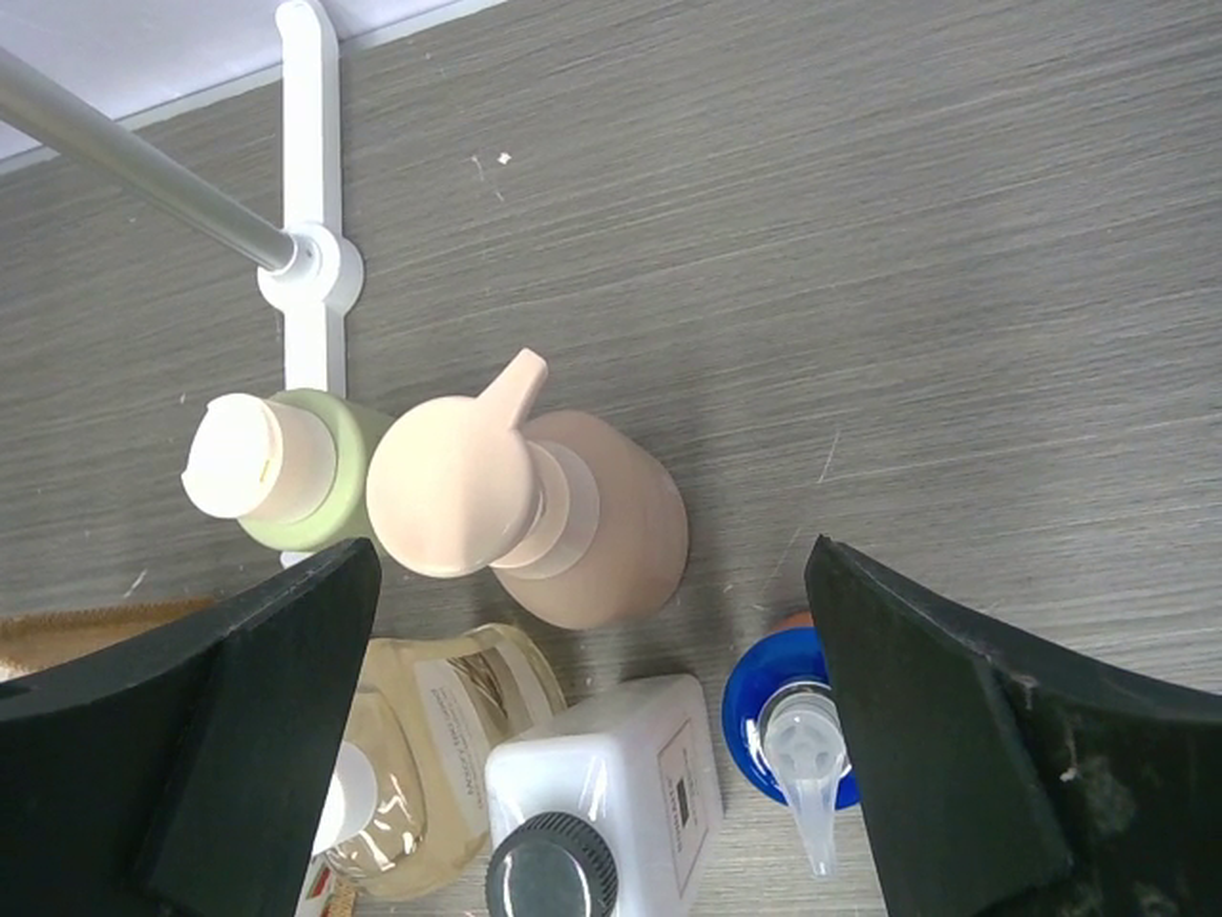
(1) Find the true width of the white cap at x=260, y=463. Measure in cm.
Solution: 5 centimetres
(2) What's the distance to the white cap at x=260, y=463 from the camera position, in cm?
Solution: 27 centimetres
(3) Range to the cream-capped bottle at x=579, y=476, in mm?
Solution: 244 millimetres
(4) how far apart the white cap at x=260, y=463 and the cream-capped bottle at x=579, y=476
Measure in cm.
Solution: 12 centimetres
